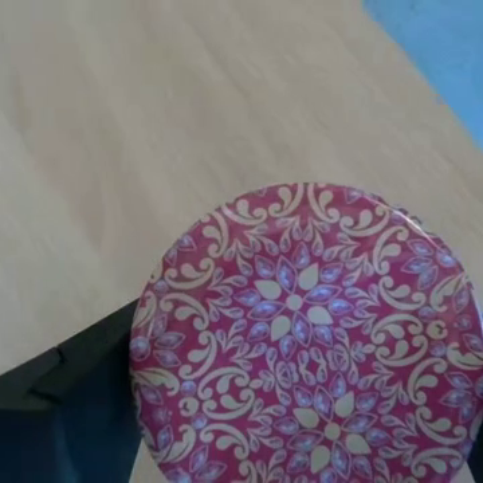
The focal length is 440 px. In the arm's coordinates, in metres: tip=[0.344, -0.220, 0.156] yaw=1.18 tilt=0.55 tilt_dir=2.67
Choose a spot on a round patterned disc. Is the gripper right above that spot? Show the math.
Round patterned disc: pixel (309, 353)
Spot straight below the gripper: (298, 313)
Gap right in the image ≈ -0.003 m
Gap up in the image ≈ -0.008 m
Image right, in the arm's axes = (cos(yaw), sin(yaw)) = (cos(1.18), sin(1.18)) = (0.381, 0.925)
Image up, in the arm's axes = (-sin(yaw), cos(yaw)) = (-0.925, 0.381)
Move = gap right · image right + gap up · image up = -0.003 · (0.381, 0.925) + (-0.008) · (-0.925, 0.381) = (0.006, -0.006) m
New position = tip + move = (0.344, -0.220) + (0.006, -0.006) = (0.350, -0.226) m
Distance to move = √(0.006² + (-0.006)²) = 0.008 m
Lined up (within 0.02 m)? 0.008 < 0.02, so yes
